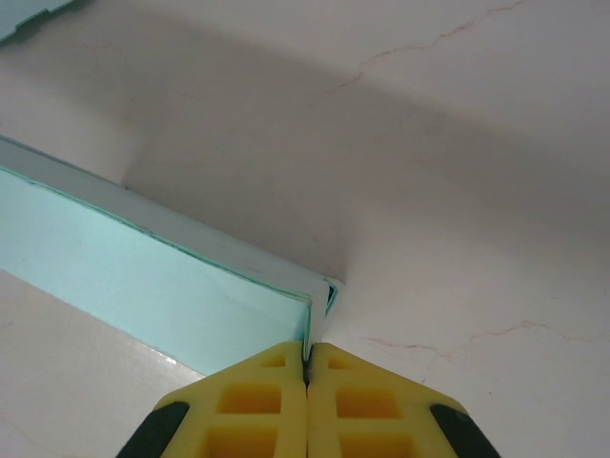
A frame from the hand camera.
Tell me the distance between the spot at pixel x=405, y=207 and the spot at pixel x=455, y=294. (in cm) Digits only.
5.4
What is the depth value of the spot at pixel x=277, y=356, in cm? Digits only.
8.3
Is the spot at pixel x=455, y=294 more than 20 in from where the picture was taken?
no
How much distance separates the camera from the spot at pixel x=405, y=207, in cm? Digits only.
20.9
